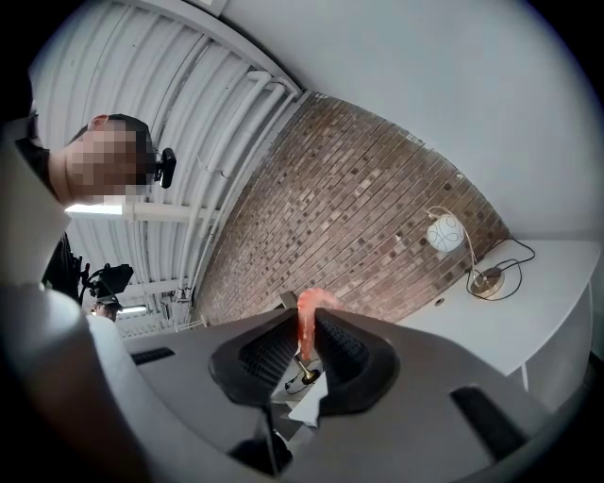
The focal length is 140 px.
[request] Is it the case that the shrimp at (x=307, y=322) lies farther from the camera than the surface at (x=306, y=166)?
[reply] no
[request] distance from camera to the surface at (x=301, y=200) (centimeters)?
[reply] 106.4 centimeters
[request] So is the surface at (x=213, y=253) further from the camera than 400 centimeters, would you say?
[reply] no
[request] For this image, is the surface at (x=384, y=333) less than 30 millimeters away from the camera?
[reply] no
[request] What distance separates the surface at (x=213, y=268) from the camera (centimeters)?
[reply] 198.8 centimeters
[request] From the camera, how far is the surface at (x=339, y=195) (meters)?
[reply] 0.894 meters
